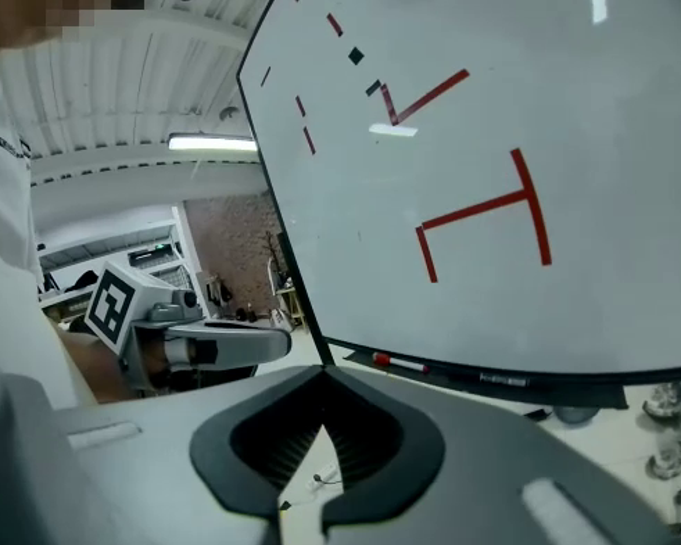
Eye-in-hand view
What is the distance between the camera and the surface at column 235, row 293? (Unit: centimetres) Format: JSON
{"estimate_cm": 470.0}
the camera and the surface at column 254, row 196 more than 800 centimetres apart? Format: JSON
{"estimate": false}
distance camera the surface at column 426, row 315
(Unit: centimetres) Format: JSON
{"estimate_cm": 31.1}
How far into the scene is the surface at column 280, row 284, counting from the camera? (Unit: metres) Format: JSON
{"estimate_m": 3.334}
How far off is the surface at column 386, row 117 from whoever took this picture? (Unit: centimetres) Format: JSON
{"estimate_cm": 24.5}
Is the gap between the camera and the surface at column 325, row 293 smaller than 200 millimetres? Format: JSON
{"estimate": false}
